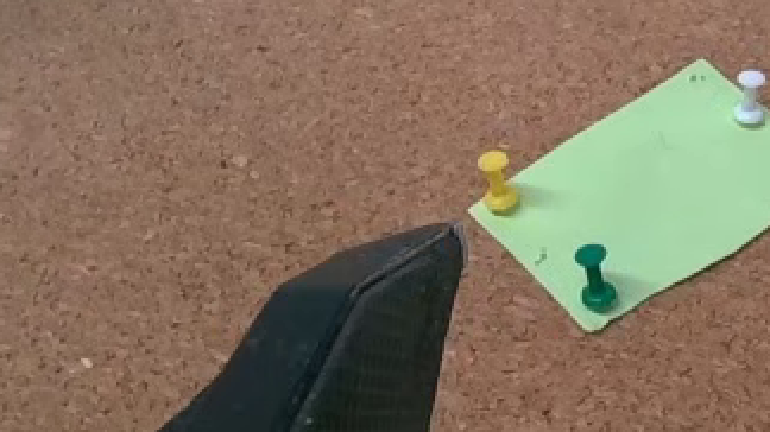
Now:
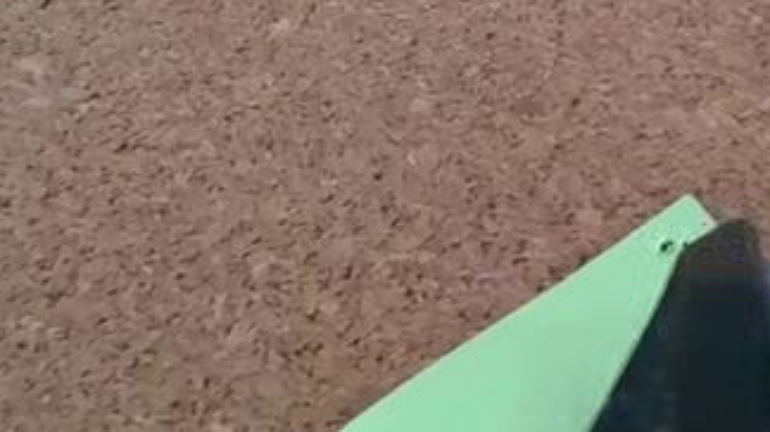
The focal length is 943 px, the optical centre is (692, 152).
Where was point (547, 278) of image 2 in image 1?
[639, 91]
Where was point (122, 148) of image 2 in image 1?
[424, 46]
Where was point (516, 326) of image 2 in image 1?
[628, 107]
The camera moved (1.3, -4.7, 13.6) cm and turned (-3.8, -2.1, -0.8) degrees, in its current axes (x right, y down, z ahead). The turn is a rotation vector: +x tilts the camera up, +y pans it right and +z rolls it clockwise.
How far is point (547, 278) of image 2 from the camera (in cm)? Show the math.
Same point in image 1: (639, 91)
Lens distortion: small
With the camera's turn undone = (639, 91) rotated by (3.8, 2.1, 0.8) degrees = (675, 27)
Disparity in y = 27 - 278 = -251 px
Pixels from centre = 27 - 152 = -125 px
Depth = (focal length * move down - pixels from centre * move ahead) / disparity = (943 * (-4.7) - (-125) * 13.6) / (-251) = (-4432.1 - (-1700)) / (-251) = -2732.1 / (-251) = 10.9 cm
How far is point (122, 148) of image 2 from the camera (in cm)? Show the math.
Same point in image 1: (424, 46)
Lens distortion: small
With the camera's turn undone = (424, 46) rotated by (3.8, 2.1, 0.8) degrees = (461, -20)
Disparity in x = 461 - 122 = 339 px
Pixels from centre = 461 - 692 = -231 px
Depth = (focal length * move right - pixels from centre * move ahead) / disparity = (943 * 1.3 - (-231) * 13.6) / 339 = (1225.9 - (-3141.6)) / 339 = 4367.5 / 339 = 12.9 cm
